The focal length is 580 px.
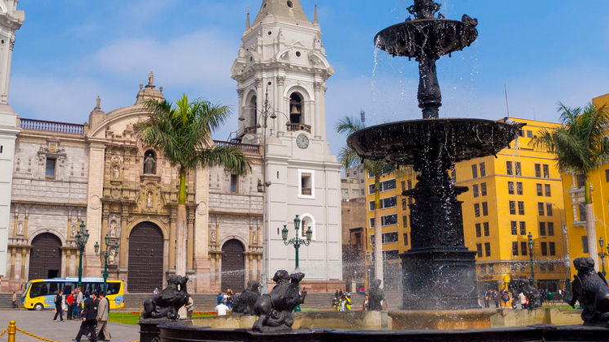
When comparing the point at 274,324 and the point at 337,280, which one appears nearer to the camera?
the point at 274,324

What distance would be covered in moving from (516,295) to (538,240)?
18.5 m

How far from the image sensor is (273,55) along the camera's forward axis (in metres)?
48.7

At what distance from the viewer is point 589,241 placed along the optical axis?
2629 centimetres

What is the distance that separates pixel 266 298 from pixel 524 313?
4.35 metres

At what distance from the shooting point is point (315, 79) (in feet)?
163

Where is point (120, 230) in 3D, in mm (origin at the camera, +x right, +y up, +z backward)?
(-13680, -4460, -42947)

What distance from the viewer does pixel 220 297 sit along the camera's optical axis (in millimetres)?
32642

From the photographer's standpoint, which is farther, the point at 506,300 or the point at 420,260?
the point at 506,300

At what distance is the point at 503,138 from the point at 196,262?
37471 mm

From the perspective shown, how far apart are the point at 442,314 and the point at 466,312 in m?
0.29

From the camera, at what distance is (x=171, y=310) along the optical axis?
8.19 meters

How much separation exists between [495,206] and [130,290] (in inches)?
1353

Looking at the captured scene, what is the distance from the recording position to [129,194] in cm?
4378

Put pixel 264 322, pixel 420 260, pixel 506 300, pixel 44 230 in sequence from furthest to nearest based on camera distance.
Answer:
pixel 44 230
pixel 506 300
pixel 420 260
pixel 264 322

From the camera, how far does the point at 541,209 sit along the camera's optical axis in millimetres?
57932

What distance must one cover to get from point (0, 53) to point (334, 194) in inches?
1075

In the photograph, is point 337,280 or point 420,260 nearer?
point 420,260

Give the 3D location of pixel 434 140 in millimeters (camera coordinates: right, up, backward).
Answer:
(1874, 428, -8491)

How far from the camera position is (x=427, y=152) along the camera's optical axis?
885 centimetres

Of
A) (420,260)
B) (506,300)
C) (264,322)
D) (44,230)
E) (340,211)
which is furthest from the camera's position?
(340,211)

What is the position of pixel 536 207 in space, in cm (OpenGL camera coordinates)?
(2292, -371, -5763)

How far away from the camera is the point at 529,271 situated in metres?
53.6
